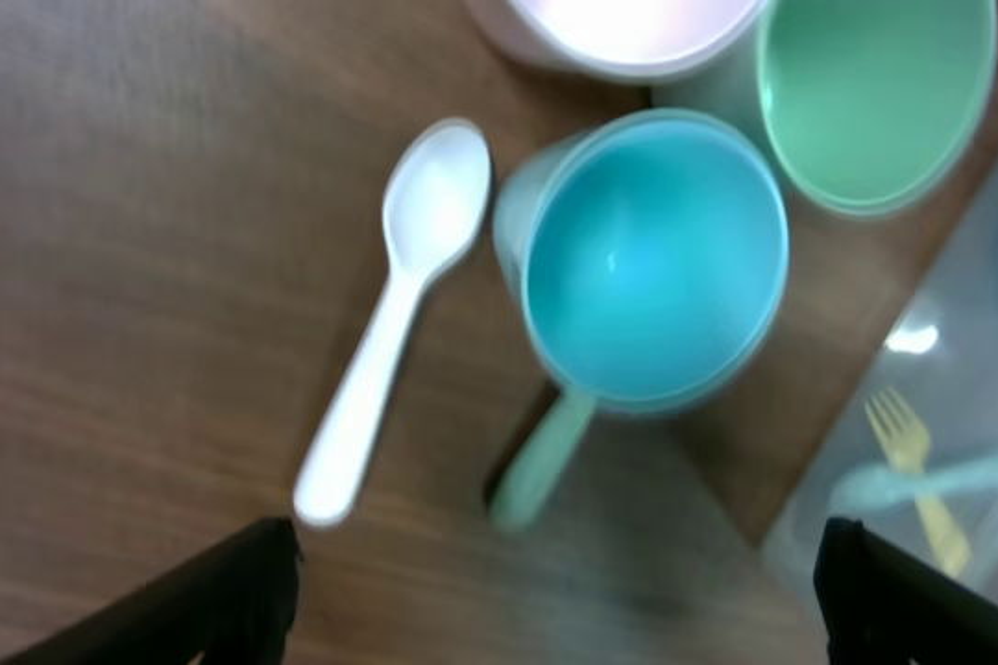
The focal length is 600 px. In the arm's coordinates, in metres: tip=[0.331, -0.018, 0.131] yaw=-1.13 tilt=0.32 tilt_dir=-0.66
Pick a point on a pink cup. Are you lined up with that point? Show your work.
Pink cup: at (620, 39)
Going straight down, the gripper lands at: (449, 309)
Gap right in the image ≈ 0.038 m
Gap up in the image ≈ 0.085 m
Image right, in the arm's axes = (cos(yaw), sin(yaw)) = (cos(-1.13), sin(-1.13)) = (0.427, -0.904)
Image up, in the arm's axes = (-sin(yaw), cos(yaw)) = (0.904, 0.427)
Move = gap right × image right + gap up × image up = 0.038 × (0.427, -0.904) + 0.085 × (0.904, 0.427) = (0.093, 0.002) m
New position = tip + move = (0.331, -0.018) + (0.093, 0.002) = (0.424, -0.016) m
Distance to move = √(0.093² + 0.002²) = 0.093 m
Lined up (within 0.02 m)? 0.093 ≥ 0.02, so no
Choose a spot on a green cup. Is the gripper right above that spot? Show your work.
Green cup: at (849, 84)
Going straight down, the gripper lands at: (449, 309)
Gap right in the image ≈ 0.133 m
Gap up in the image ≈ 0.081 m
Image right, in the arm's axes = (cos(yaw), sin(yaw)) = (cos(-1.13), sin(-1.13)) = (0.427, -0.904)
Image up, in the arm's axes = (-sin(yaw), cos(yaw)) = (0.904, 0.427)
Move = gap right × image right + gap up × image up = 0.133 × (0.427, -0.904) + 0.081 × (0.904, 0.427) = (0.130, -0.086) m
New position = tip + move = (0.331, -0.018) + (0.130, -0.086) = (0.461, -0.104) m
Distance to move = √(0.130² + (-0.086)²) = 0.156 m
Lined up (within 0.02 m)? 0.156 ≥ 0.02, so no
